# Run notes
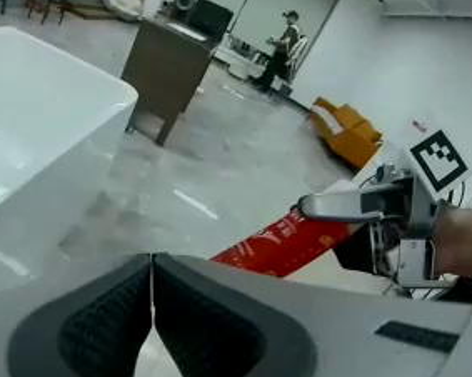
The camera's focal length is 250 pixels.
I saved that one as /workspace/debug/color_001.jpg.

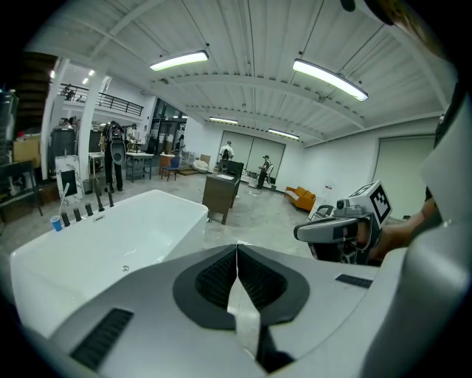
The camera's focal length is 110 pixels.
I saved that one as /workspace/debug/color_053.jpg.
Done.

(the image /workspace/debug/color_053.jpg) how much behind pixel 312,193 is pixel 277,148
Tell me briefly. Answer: By about 3.9 feet.
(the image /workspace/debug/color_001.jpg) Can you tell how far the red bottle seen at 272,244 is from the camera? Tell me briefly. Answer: 0.9 feet.
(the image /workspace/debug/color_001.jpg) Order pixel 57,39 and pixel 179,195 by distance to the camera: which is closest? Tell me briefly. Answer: pixel 179,195
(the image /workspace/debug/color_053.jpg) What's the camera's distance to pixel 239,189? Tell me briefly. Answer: About 14.3 feet from the camera.
